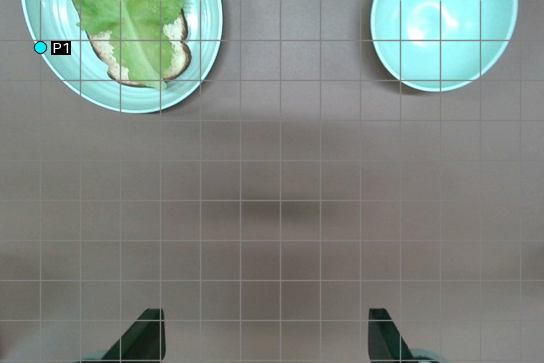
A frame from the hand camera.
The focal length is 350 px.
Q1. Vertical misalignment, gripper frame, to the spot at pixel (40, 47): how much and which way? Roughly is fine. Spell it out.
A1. Seven inches up

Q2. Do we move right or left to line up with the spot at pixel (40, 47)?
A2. Left

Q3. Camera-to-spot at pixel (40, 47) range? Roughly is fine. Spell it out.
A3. Fourteen inches

